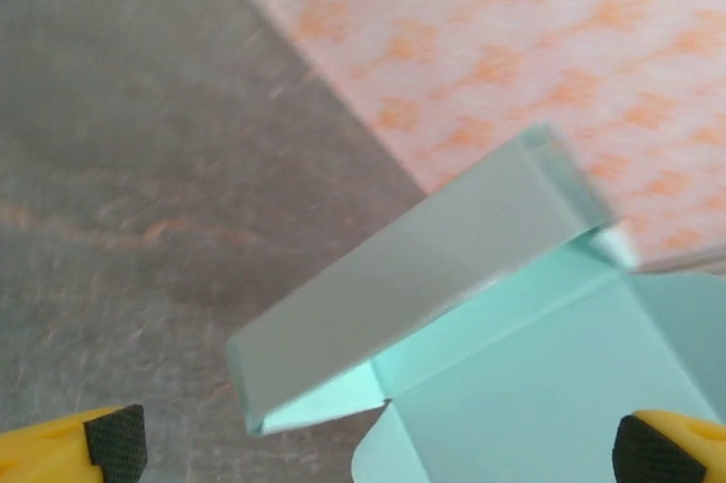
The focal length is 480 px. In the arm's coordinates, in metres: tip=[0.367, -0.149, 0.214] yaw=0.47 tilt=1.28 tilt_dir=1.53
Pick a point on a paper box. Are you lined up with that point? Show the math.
Paper box: pixel (492, 314)
Spot straight below the gripper: left of the image
Gap right in the image ≈ 0.137 m
Gap up in the image ≈ 0.081 m
Image right, in the arm's axes = (cos(yaw), sin(yaw)) = (cos(0.47), sin(0.47)) = (0.892, 0.453)
Image up, in the arm's axes = (-sin(yaw), cos(yaw)) = (-0.453, 0.892)
Move = gap right × image right + gap up × image up = 0.137 × (0.892, 0.453) + 0.081 × (-0.453, 0.892) = (0.086, 0.134) m
Target = tip + move = (0.367, -0.149) + (0.086, 0.134) = (0.453, -0.015) m
Distance to move = √(0.086² + 0.134²) = 0.159 m
Lined up (within 0.02 m)? 0.159 ≥ 0.02, so no
